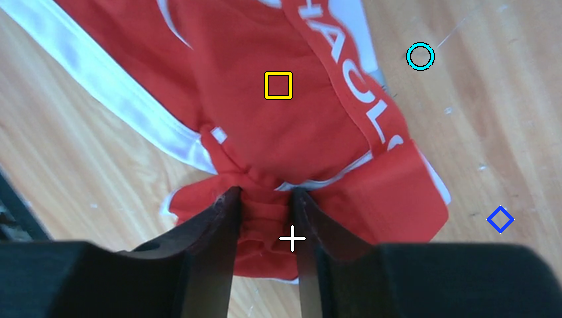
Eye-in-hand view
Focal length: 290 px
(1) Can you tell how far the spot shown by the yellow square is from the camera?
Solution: approximately 130 mm
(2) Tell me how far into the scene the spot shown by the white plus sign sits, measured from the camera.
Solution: approximately 138 mm
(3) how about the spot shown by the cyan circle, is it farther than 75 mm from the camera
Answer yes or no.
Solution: yes
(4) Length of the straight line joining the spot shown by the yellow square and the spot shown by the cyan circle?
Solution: approximately 81 mm
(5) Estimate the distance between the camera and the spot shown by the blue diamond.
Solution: approximately 166 mm
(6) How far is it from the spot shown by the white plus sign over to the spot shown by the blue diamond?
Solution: approximately 128 mm
